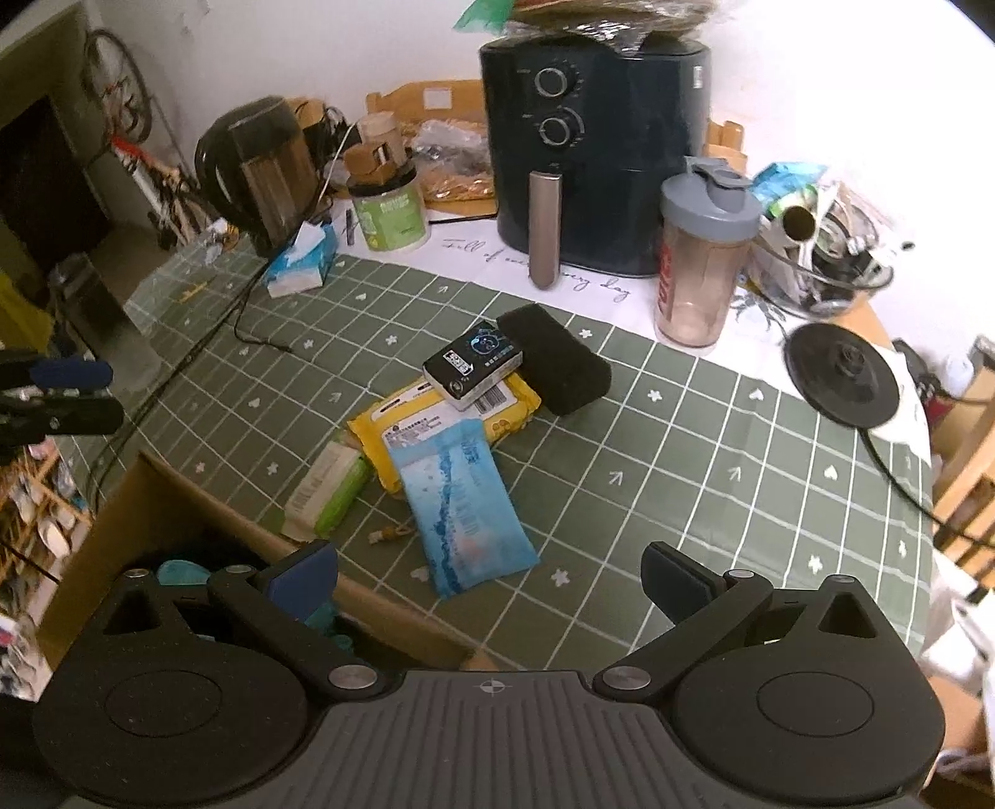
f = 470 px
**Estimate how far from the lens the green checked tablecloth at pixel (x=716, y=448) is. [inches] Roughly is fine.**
Roughly 15in

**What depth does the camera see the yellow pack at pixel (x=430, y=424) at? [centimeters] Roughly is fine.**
Roughly 40cm

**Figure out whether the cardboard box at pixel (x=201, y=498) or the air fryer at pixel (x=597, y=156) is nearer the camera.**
The cardboard box

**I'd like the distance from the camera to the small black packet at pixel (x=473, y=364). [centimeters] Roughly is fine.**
Roughly 39cm

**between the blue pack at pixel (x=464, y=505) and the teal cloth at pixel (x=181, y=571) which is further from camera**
The blue pack

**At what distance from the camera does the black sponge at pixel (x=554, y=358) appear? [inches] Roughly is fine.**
Roughly 15in

